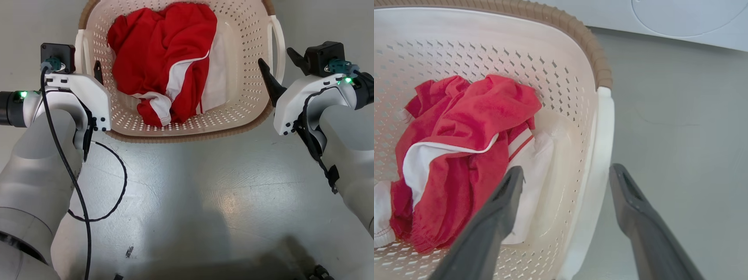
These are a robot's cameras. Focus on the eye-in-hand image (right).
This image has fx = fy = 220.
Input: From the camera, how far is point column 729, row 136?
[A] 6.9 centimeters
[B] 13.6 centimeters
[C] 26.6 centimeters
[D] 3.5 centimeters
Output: [C]
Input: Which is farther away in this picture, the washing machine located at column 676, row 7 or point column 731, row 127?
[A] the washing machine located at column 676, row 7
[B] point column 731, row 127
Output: [B]
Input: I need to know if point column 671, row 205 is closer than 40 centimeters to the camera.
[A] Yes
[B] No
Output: [A]
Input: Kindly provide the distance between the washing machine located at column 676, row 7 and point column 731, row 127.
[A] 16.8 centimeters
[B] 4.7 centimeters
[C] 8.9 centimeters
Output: [A]
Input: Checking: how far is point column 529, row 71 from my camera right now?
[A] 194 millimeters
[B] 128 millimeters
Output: [A]
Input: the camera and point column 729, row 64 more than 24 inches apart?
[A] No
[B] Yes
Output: [A]
